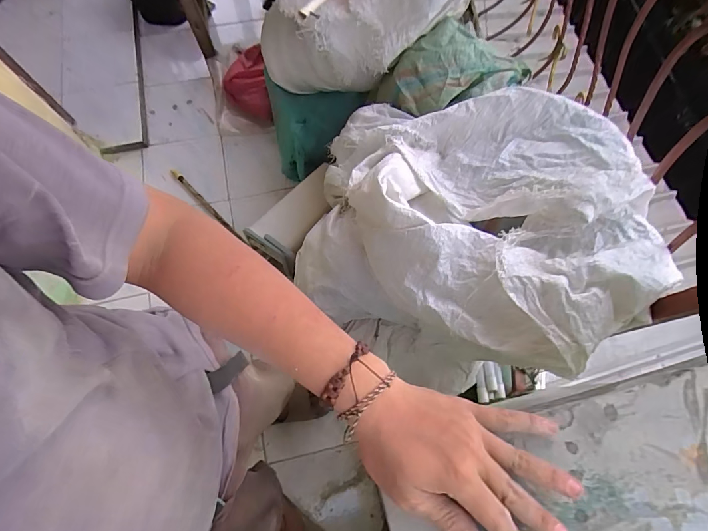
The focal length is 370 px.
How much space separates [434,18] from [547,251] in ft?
2.63

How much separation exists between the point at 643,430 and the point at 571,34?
1.41 meters

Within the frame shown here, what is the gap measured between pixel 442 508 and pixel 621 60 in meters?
0.96

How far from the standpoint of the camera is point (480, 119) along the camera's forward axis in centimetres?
81.0

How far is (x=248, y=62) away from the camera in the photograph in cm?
154.0

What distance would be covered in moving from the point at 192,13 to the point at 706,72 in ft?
5.18

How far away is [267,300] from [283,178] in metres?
1.19

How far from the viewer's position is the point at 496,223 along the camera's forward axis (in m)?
0.69

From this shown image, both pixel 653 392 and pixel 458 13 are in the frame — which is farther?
pixel 458 13

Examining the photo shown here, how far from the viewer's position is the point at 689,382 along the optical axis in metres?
0.31

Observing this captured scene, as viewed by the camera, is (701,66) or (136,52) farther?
(136,52)

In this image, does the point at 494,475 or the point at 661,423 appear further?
the point at 661,423

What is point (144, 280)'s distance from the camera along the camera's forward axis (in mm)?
279

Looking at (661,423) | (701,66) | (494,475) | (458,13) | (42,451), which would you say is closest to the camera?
(42,451)

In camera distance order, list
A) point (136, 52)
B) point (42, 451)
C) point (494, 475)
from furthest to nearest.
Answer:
point (136, 52), point (494, 475), point (42, 451)

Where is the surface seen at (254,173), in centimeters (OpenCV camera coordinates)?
(-38.8, -36.0, 146.1)

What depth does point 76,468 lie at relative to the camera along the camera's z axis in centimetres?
20.2

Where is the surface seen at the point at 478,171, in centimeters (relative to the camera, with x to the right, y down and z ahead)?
(25.3, -19.1, 75.9)

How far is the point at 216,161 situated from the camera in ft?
4.94

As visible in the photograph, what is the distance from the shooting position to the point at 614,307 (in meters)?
0.55

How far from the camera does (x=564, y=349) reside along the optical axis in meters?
0.51

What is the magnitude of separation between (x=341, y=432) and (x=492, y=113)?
95.4cm

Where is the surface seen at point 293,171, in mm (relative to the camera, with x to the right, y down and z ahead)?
(-217, -339, 1348)
